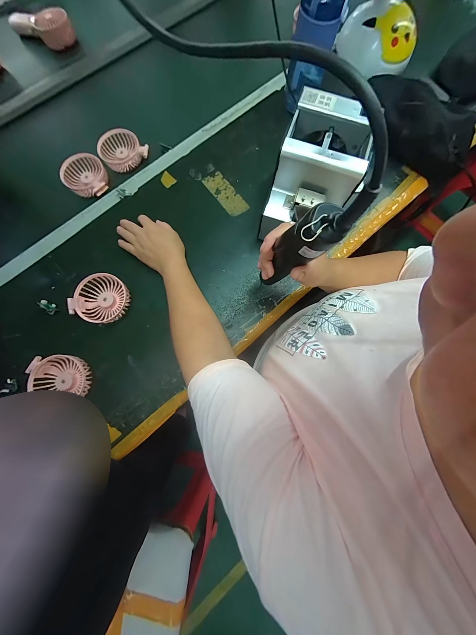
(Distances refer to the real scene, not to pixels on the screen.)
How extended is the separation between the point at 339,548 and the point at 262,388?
0.463 feet

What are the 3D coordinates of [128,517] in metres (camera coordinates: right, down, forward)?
(-0.221, 0.403, 0.421)

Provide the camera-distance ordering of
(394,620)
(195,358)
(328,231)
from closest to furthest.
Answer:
(394,620), (328,231), (195,358)

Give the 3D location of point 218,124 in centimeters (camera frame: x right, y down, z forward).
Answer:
(-4.3, -43.7, 47.3)

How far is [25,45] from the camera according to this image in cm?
56.0

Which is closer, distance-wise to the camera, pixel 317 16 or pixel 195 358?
pixel 195 358

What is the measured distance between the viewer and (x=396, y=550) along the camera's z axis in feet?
0.388

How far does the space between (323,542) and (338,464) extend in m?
0.045

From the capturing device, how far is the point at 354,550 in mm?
123

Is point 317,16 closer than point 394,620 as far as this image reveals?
No

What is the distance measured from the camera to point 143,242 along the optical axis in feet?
1.249

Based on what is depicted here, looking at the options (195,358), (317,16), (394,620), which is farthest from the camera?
(317,16)

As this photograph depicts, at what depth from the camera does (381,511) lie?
0.424 feet

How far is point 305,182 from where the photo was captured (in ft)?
1.094

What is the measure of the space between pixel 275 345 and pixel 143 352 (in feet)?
0.793

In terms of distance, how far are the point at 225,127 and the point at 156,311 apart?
0.440m

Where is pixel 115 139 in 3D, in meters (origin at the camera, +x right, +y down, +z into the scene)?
(-0.275, -0.399, 0.468)

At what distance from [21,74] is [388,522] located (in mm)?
1133

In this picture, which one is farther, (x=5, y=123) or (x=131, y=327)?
(x=5, y=123)

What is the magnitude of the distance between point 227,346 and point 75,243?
0.371 meters

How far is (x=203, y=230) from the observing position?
25.41 inches

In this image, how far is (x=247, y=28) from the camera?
2.137 ft

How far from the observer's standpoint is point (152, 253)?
1.245 feet
